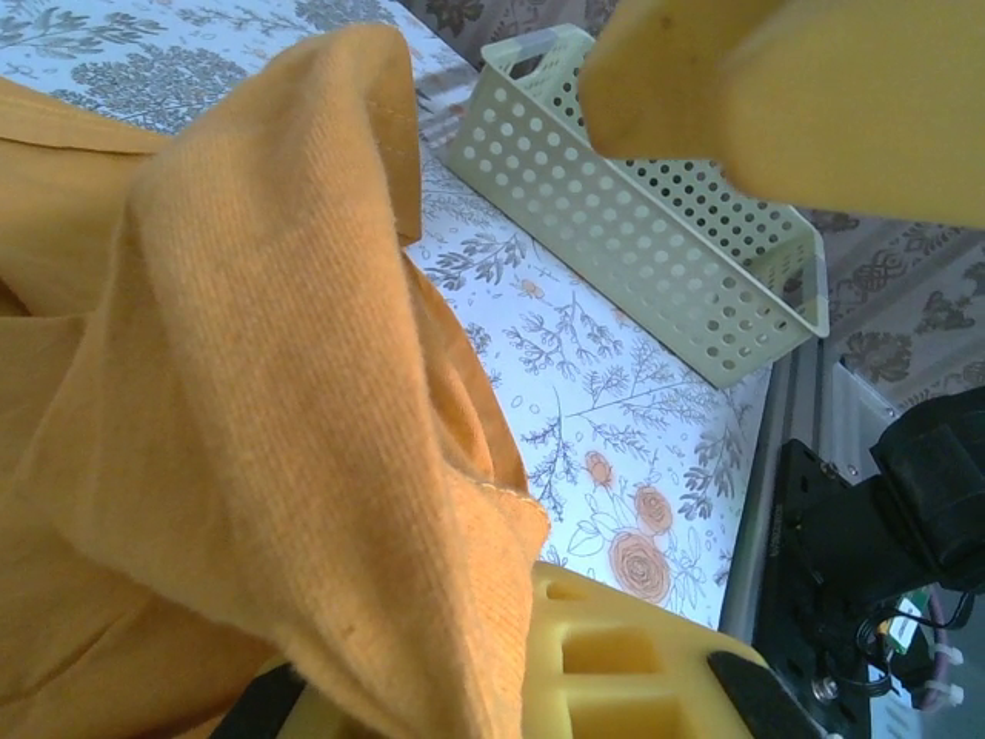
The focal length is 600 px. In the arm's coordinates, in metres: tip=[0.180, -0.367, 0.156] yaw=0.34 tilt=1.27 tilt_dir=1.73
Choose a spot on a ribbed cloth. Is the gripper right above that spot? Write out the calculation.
Ribbed cloth: pixel (263, 401)
Going straight down, the gripper lands: below the picture
Gap right in the picture ≈ -0.044 m
Gap up in the picture ≈ -0.009 m (measured in the arm's xy plane; from this camera angle, the point appears above the landing spot)
Picture right, in the arm's axes = (cos(yaw), sin(yaw)) = (cos(0.34), sin(0.34)) = (0.943, 0.333)
Picture up, in the arm's axes = (-sin(yaw), cos(yaw)) = (-0.333, 0.943)
Move = gap right × picture right + gap up × picture up = -0.044 × (0.943, 0.333) + (-0.009) × (-0.333, 0.943) = (-0.038, -0.023) m
New position = tip + move = (0.180, -0.367) + (-0.038, -0.023) = (0.142, -0.390) m
Length of the move = √((-0.038)² + (-0.023)²) = 0.044 m
Lined up (within 0.02 m)? 0.044 ≥ 0.02, so no
